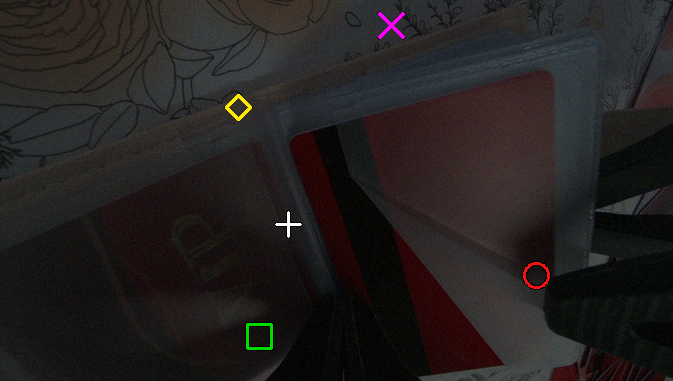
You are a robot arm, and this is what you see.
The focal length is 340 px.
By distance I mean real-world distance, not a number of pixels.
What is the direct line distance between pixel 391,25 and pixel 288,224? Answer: Around 5.5 cm, point to point.
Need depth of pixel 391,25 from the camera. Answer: About 8.5 cm from the camera.
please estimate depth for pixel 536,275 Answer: It's 8.6 cm away.
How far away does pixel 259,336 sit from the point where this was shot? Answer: 8.6 cm from the camera.
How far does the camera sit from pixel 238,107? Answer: Approximately 7.3 cm.
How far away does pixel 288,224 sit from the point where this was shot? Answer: It's roughly 8.2 cm from the lens.
